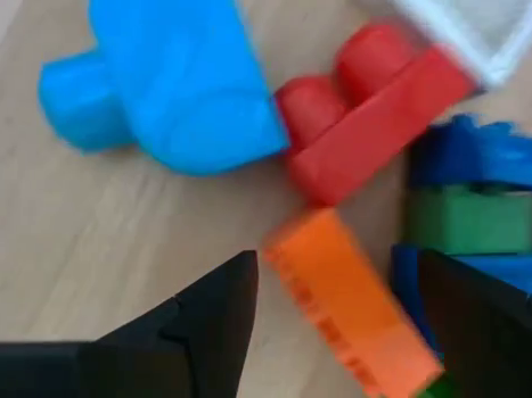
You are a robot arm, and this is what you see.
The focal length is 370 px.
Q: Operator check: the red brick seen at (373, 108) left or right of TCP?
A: right
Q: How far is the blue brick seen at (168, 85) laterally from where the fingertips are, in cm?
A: left: 4.6
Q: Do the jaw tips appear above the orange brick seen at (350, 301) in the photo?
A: yes
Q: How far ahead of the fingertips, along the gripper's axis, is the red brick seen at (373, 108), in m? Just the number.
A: 0.022
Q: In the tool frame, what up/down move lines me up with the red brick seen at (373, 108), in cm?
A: up: 4.2
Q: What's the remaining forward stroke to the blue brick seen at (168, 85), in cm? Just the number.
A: 0.7
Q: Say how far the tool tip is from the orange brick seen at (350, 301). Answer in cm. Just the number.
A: 1.3
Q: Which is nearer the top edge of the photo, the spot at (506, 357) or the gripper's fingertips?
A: the gripper's fingertips
